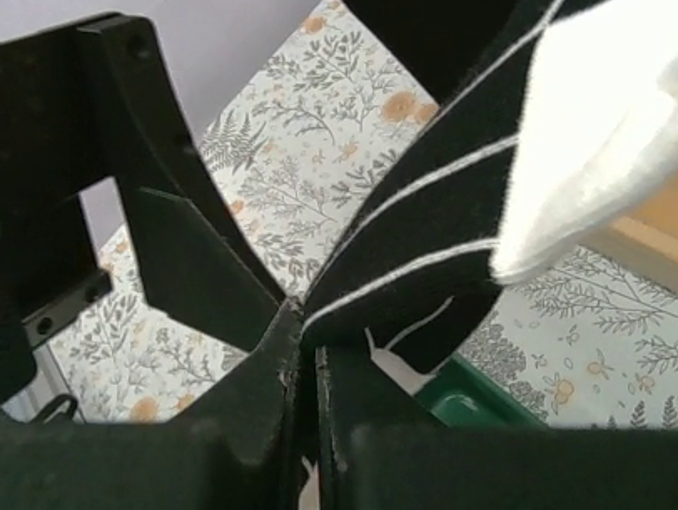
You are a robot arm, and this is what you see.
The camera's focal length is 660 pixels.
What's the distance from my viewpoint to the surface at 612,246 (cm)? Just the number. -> 46.7
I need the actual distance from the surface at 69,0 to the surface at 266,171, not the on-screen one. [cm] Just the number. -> 29.4
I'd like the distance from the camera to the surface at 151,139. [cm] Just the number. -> 19.2
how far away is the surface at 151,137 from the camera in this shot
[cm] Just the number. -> 19.2
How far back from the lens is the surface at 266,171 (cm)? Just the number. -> 73.0
